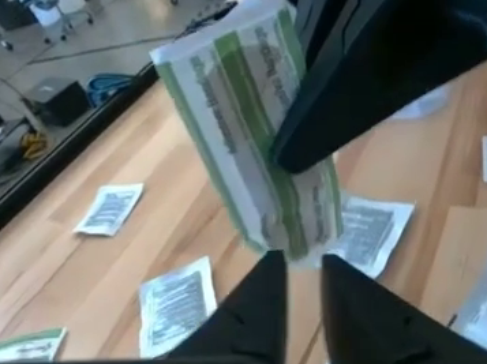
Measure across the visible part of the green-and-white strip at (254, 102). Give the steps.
Actual size: about 7.7 cm
Opposite edges: (215, 24), (324, 242)
Apparent size = sqrt((324 - 215)^2 + (242 - 24)^2) = 244 px
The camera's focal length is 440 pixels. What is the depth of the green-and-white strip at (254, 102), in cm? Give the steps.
Depth = focal length * actual size / apparent size = 440 * 7.7 / 244 = 13.9 cm
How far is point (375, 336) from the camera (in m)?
0.066
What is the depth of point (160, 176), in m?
0.396
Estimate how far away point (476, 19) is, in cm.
12.2
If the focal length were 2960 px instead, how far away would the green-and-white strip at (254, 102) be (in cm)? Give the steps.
Depth = focal length * actual size / apparent size = 2960 * 7.7 / 244 = 93.4 cm
